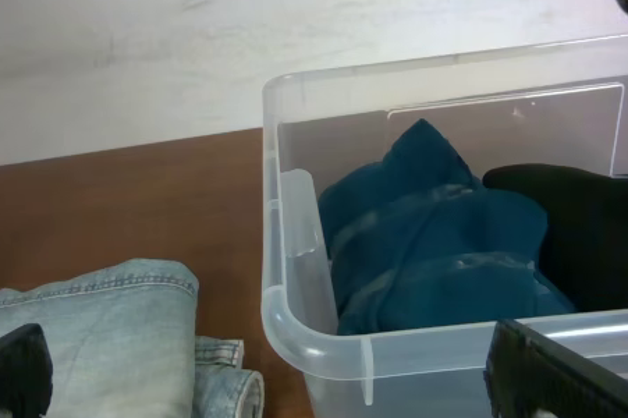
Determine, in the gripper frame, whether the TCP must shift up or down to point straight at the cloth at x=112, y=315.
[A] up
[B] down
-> [B]
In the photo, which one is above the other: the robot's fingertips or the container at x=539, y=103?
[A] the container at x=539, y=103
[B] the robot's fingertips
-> [A]
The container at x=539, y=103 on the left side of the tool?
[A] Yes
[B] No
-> [B]
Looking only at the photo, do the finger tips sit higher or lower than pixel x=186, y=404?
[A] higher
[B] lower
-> [A]
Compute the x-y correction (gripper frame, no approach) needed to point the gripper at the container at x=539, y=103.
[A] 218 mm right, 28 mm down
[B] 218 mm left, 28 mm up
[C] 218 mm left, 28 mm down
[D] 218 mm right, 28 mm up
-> [A]
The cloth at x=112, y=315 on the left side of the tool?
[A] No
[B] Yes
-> [B]
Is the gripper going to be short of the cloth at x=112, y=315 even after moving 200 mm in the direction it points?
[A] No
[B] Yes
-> [A]
